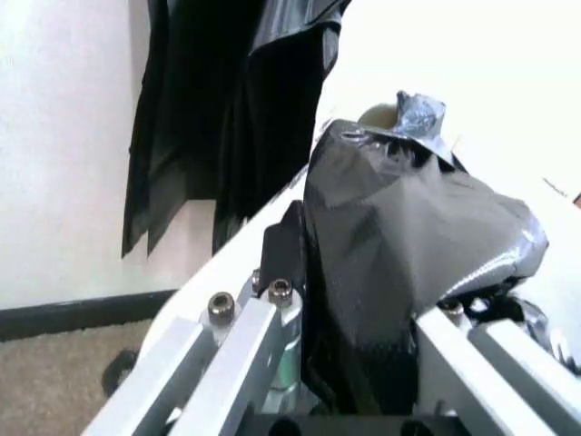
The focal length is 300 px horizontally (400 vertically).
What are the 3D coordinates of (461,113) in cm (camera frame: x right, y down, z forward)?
(37.0, -17.3, 63.5)

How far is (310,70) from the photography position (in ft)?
1.004

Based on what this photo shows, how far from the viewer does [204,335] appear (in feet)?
0.260

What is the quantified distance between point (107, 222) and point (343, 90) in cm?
38.1

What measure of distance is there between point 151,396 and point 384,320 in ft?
0.204

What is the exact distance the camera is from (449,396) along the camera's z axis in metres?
0.067

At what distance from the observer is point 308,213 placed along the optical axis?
0.401 ft

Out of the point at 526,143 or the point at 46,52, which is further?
the point at 526,143

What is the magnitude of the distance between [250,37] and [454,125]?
21.66 inches

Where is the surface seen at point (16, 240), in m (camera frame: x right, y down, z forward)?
(-0.346, 0.019, 0.368)

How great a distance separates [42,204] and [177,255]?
191 millimetres

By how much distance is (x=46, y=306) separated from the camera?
438 mm

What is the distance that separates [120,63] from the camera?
31.9cm

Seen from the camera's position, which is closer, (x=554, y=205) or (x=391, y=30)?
(x=391, y=30)

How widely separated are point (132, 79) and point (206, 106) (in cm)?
10.9

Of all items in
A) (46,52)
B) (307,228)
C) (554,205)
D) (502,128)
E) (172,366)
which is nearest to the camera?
(172,366)

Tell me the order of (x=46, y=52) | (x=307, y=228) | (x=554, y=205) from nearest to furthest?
(x=307, y=228), (x=46, y=52), (x=554, y=205)

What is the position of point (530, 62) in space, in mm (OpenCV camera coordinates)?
(530, -261, 650)

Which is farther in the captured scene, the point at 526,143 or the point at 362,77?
the point at 526,143

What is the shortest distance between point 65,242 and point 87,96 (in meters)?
0.169

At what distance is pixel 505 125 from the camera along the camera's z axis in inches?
29.30

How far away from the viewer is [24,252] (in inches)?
14.97

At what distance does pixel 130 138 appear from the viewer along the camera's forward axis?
0.365 meters
